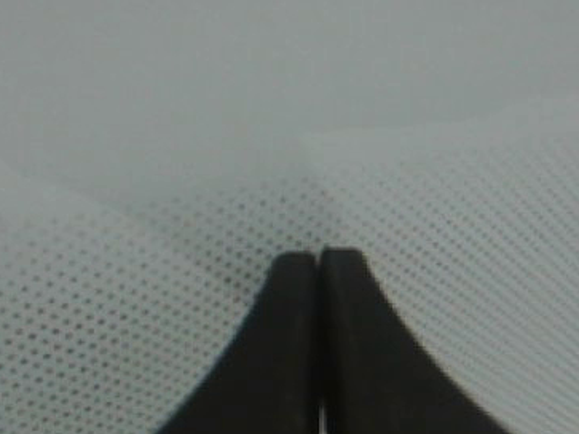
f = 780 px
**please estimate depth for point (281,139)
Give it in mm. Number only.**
118

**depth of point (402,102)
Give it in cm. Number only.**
12.1

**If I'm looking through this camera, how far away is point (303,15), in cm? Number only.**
10.7

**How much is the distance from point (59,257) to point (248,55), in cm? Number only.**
4.0

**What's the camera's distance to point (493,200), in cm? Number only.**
13.9

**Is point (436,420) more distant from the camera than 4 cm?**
Yes.

